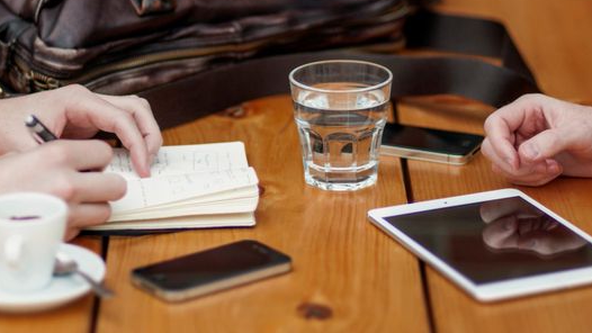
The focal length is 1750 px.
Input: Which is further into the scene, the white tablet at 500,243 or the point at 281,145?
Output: The point at 281,145, it's more distant.
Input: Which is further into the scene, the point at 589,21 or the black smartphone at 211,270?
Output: The point at 589,21, it's more distant.
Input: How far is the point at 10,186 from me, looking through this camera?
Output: About 1.34 m from the camera.
